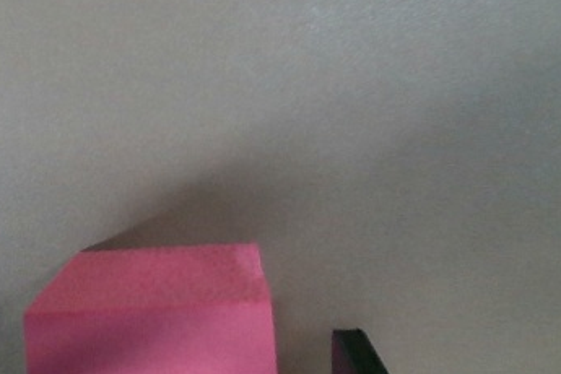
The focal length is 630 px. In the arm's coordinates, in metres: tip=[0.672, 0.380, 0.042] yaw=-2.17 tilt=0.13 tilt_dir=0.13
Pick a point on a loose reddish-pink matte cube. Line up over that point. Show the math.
Loose reddish-pink matte cube: pixel (152, 368)
Going straight down, the gripper lands at: (149, 338)
Error right in the image ≈ 0.003 m
Error up in the image ≈ -0.001 m
Image right, in the arm's axes = (cos(yaw), sin(yaw)) = (cos(-2.17), sin(-2.17)) = (-0.564, -0.826)
Image up, in the arm's axes = (-sin(yaw), cos(yaw)) = (0.826, -0.564)
Move = error right × image right + error up × image up = 0.003 × (-0.564, -0.826) + (-0.001) × (0.826, -0.564) = (-0.003, -0.002) m
Target = tip + move = (0.672, 0.380) + (-0.003, -0.002) = (0.669, 0.378) m
Distance to move = √((-0.003)² + (-0.002)²) = 0.004 m
Already lined up (within 0.02 m)? 0.004 < 0.02, so yes
